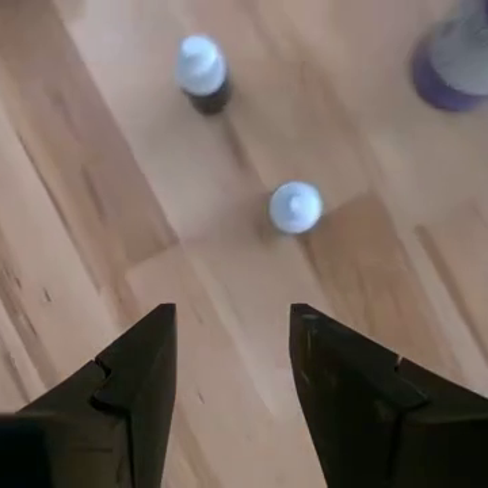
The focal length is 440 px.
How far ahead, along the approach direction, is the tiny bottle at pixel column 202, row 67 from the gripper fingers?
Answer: Along the gripper's pointing direction, the tiny bottle at pixel column 202, row 67 lies ahead of the fingertips by 6.1cm.
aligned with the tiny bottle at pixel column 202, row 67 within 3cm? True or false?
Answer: false
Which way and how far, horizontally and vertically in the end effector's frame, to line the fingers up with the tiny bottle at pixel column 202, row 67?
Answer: To line the gripper up with the tiny bottle at pixel column 202, row 67 in its own frame, it should move 0.8cm left and 6.1cm up.
